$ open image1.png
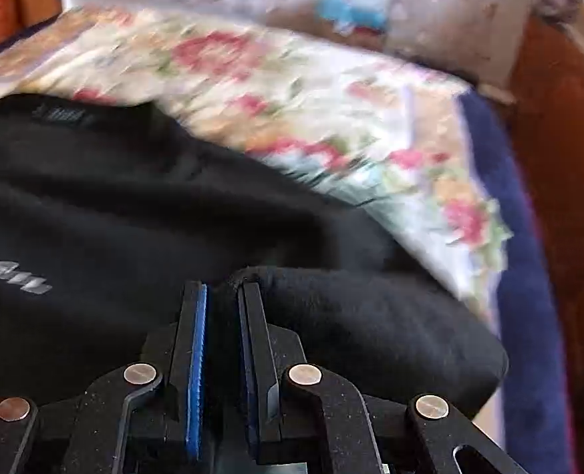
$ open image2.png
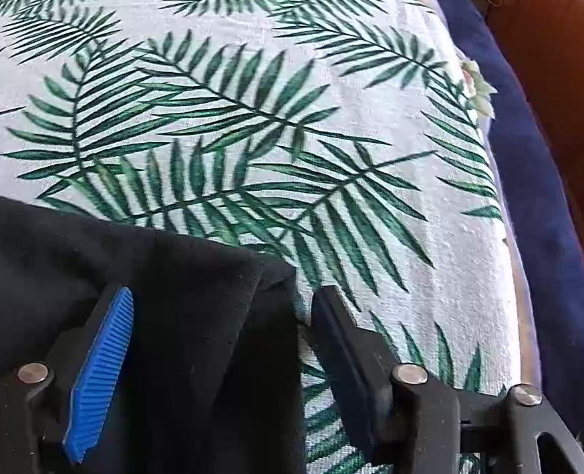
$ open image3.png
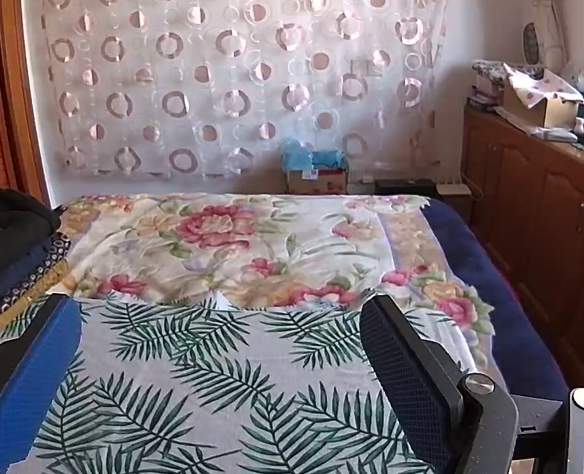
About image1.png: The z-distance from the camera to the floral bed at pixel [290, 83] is 103.6 cm.
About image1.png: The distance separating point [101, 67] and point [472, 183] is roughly 97.4 cm.
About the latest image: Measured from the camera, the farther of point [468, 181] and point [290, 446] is point [468, 181].
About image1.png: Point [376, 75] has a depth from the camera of 116.6 cm.
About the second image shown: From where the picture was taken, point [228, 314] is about 11.7 cm away.
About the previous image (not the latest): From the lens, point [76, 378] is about 7.2 cm away.
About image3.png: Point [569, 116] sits 147.4 cm from the camera.
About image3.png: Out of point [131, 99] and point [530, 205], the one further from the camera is point [131, 99].
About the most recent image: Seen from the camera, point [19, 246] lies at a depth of 41.4 cm.
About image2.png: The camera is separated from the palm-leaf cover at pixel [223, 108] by 17.4 cm.
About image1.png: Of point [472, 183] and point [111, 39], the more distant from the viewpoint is point [111, 39].
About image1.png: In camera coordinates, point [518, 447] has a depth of 46.8 cm.
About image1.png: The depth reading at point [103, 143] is 32.6 cm.
